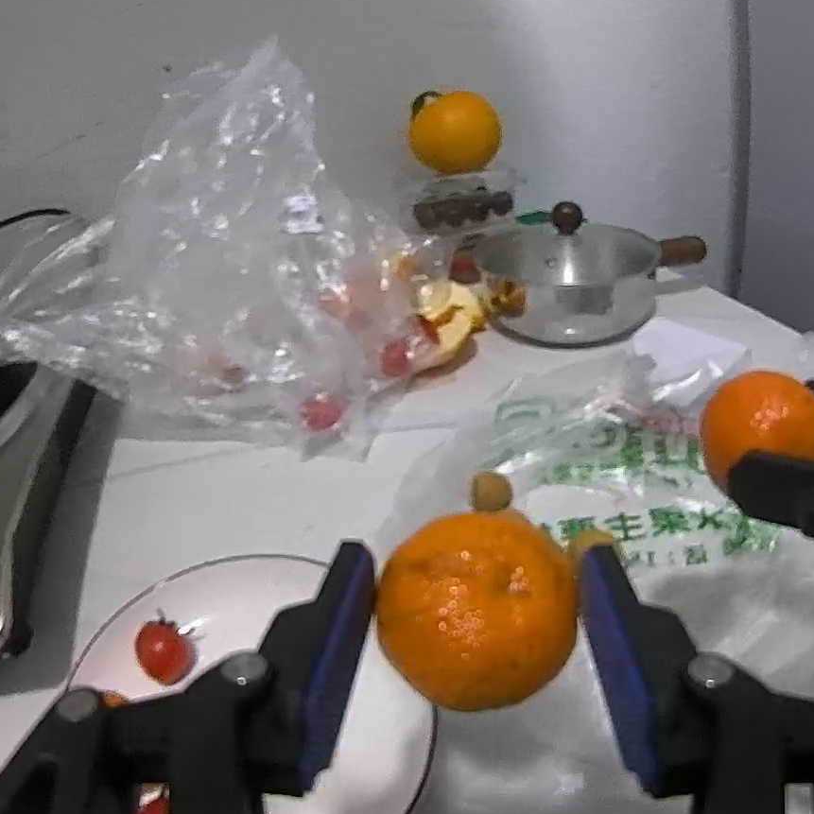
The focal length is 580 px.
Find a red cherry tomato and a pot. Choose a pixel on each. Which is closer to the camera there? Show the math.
Red cherry tomato: at (164, 651), depth ≈ 22.6 cm
Pot: at (573, 280), depth ≈ 45.5 cm
Compare the depths: 22.6 < 45.5
Answer: red cherry tomato
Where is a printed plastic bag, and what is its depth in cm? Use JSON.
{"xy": [237, 297], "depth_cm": 36.0}
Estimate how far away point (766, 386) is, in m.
0.144
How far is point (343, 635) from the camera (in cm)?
9.3
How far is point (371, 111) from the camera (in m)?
0.601
